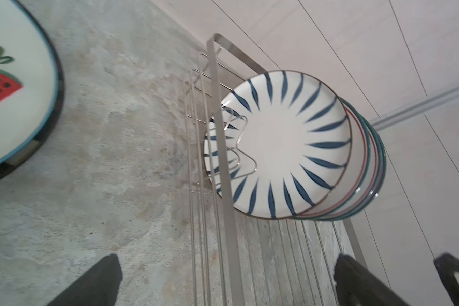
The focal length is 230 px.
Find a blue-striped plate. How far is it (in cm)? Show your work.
Position in the image: (289, 129)
Opposite edges: (280, 70), (298, 213)
Size in pixels = √((298 − 280)² + (213 − 70)²) = 144 px
Physical size ≈ 19.1 cm
Distance = focal length × physical size / size in pixels = 230 × 19.1 / 144 = 30.5 cm
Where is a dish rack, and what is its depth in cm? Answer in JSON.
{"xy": [262, 264], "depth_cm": 36.8}
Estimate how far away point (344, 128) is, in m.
0.281
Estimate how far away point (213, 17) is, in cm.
49.4
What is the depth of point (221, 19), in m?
0.499
